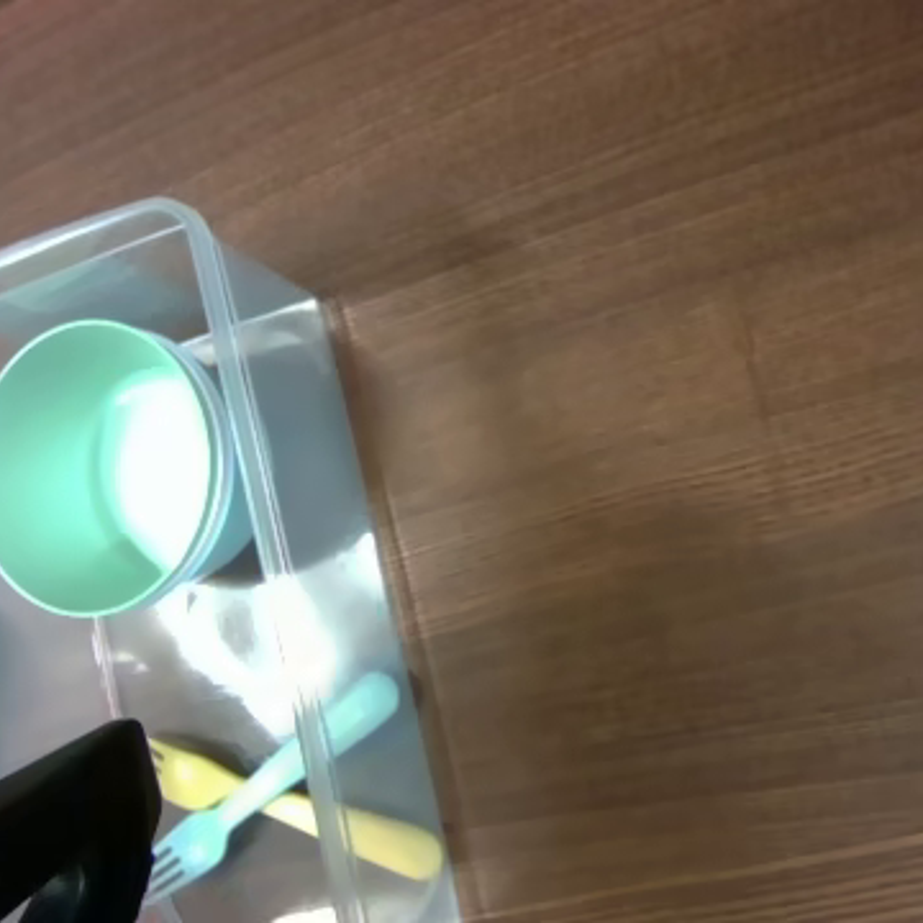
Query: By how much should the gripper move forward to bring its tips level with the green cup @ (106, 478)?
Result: The green cup @ (106, 478) is 26.9 centimeters ahead.
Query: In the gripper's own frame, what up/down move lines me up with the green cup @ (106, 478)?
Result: The gripper should go 9.5 centimeters down.
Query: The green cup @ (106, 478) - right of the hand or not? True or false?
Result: false
